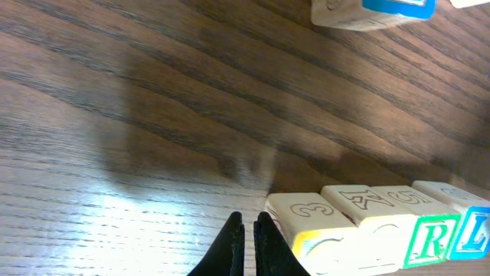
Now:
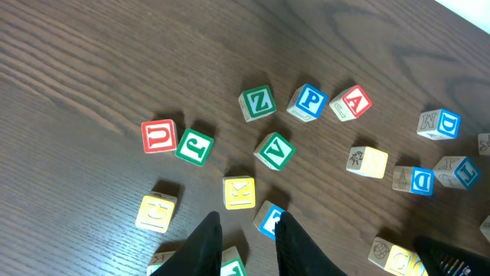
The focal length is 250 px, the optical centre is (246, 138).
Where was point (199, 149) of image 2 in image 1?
out of view
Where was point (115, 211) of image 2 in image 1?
out of view
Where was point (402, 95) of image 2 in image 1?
out of view
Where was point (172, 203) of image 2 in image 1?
out of view
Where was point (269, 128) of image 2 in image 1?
out of view
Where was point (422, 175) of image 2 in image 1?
out of view
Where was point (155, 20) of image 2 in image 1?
out of view
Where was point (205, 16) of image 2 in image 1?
out of view
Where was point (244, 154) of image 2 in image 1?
out of view
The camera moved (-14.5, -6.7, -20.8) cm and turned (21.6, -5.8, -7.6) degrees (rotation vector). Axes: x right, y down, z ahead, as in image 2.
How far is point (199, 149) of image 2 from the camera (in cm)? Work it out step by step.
Same point in image 1: out of view, so can't triangulate
Estimated depth ≈ 24.8 cm
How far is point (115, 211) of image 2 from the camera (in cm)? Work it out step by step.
Same point in image 1: out of view, so can't triangulate
Estimated depth ≈ 25.9 cm
